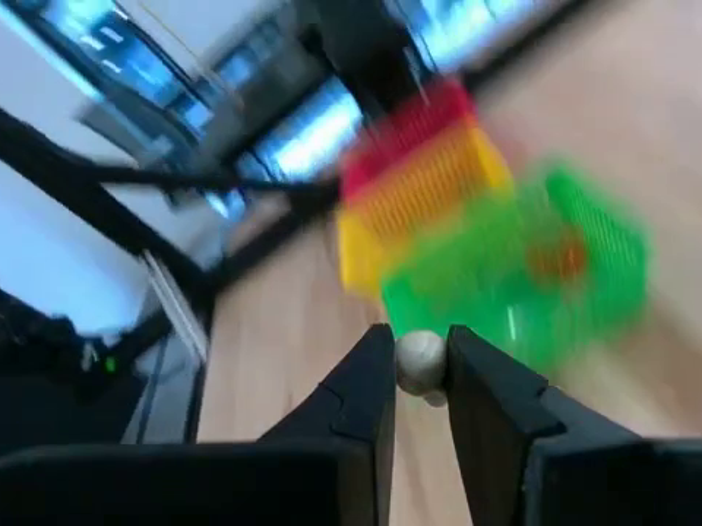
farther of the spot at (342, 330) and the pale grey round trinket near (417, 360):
The spot at (342, 330)
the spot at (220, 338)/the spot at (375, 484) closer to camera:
The spot at (375, 484)
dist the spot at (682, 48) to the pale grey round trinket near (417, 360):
44.0 centimetres
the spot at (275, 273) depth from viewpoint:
59.9 centimetres
